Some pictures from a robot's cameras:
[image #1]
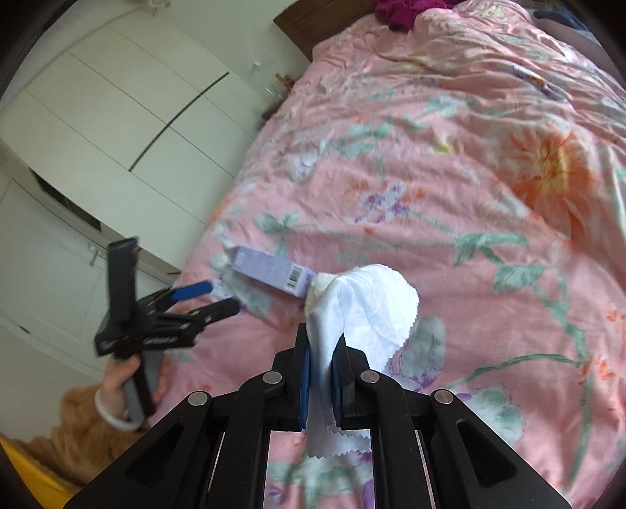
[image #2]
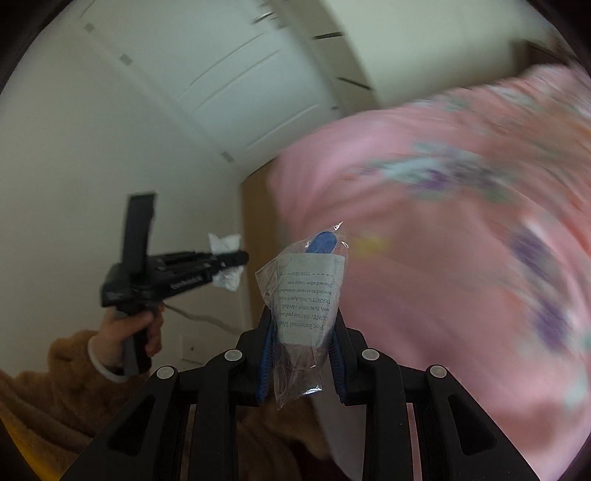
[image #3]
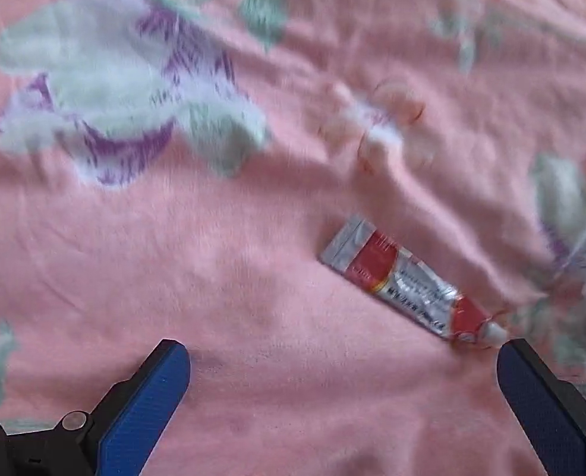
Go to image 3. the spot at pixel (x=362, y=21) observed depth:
16.7 centimetres.
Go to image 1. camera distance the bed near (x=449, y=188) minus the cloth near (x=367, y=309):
11.5 centimetres.
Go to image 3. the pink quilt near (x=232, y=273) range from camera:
14.1 centimetres.
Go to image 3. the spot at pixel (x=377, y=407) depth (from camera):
13.3 centimetres.
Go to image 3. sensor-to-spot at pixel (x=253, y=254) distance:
14.7 centimetres.
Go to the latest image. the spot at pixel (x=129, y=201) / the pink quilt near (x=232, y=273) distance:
5.1 centimetres.
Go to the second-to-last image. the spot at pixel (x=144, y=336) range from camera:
20.7 centimetres.
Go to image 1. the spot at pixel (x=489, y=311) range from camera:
14.8 centimetres.
